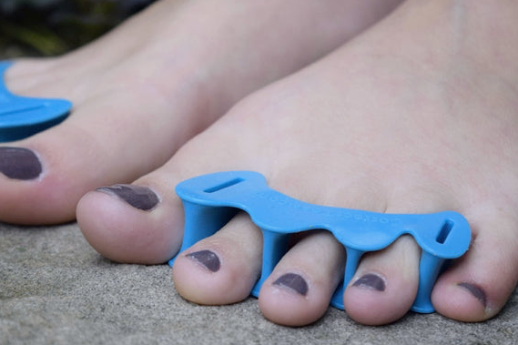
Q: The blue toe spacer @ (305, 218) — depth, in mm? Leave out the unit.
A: 297
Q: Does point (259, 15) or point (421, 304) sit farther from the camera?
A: point (259, 15)
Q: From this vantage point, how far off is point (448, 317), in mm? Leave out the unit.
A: 286
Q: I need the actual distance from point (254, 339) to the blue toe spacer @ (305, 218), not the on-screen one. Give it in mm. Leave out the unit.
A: 39
